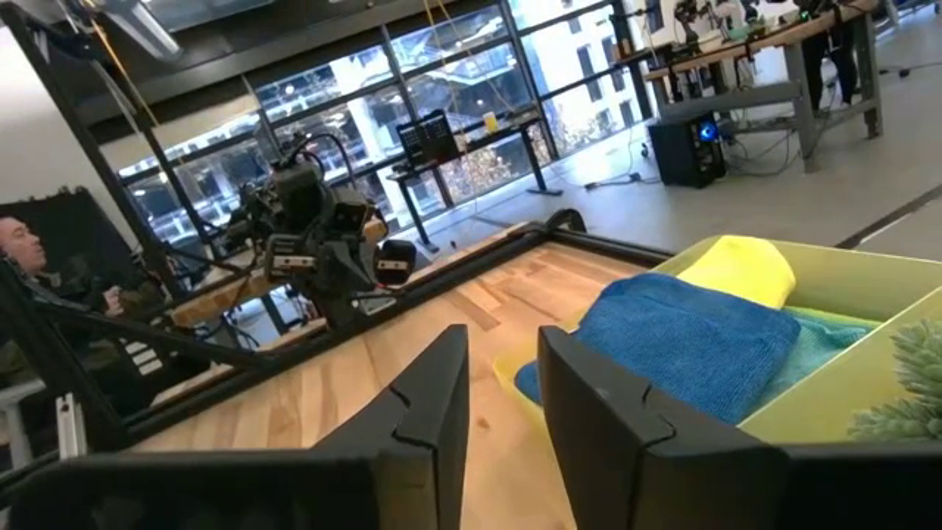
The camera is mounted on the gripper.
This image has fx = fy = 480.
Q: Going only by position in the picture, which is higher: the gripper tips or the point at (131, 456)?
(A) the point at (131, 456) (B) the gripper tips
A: (B) the gripper tips
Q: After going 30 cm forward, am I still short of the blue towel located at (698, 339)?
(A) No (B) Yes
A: (A) No
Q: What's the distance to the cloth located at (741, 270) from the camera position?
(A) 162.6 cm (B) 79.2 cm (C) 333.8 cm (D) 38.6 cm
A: (D) 38.6 cm
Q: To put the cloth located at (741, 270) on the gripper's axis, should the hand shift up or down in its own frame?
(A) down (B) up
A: (A) down
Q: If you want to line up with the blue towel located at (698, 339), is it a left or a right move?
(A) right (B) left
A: (A) right
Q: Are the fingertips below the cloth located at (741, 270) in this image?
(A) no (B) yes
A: (B) yes
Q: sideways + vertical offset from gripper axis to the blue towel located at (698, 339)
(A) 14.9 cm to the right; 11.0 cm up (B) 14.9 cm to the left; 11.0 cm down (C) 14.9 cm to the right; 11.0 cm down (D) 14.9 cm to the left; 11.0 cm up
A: (C) 14.9 cm to the right; 11.0 cm down
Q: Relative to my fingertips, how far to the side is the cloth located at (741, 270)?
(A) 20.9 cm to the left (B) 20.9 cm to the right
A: (B) 20.9 cm to the right
